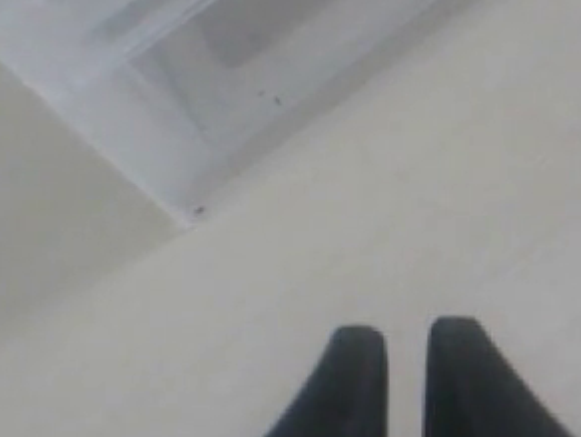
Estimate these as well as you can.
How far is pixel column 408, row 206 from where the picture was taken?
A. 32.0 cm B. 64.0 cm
A
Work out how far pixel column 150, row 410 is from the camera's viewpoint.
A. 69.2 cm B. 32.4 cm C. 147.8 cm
B
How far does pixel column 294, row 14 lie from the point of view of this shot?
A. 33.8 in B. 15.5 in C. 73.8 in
B
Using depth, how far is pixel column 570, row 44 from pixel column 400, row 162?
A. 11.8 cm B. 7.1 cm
B
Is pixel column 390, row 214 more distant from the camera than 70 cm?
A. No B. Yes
A
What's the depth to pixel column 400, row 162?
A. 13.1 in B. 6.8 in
A
